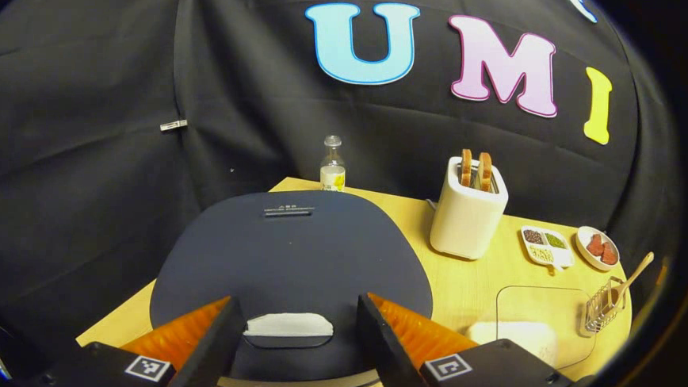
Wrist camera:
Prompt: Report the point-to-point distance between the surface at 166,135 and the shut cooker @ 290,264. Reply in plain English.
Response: Somewhere around 84.4 cm.

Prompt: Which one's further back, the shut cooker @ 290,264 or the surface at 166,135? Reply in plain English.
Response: The surface at 166,135 is deeper.

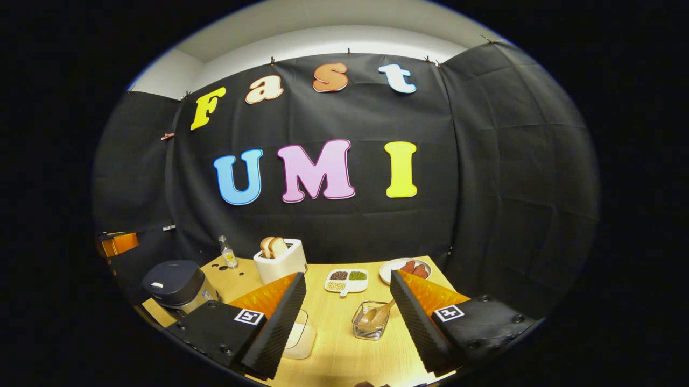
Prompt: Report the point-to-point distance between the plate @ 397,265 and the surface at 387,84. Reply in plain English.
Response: Somewhere around 109.8 cm.

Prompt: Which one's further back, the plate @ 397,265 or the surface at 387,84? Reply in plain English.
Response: The surface at 387,84 is deeper.

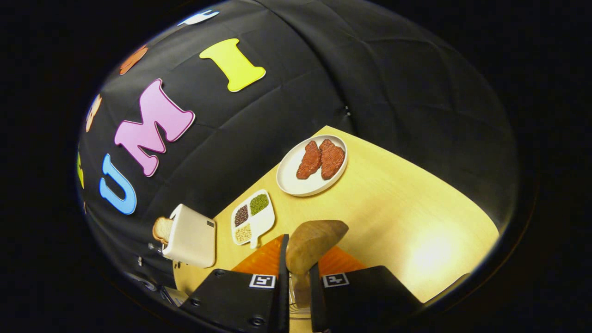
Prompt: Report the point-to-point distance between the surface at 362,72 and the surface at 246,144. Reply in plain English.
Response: Somewhere around 62.3 cm.

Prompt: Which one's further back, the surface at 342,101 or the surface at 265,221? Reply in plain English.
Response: The surface at 342,101 is deeper.

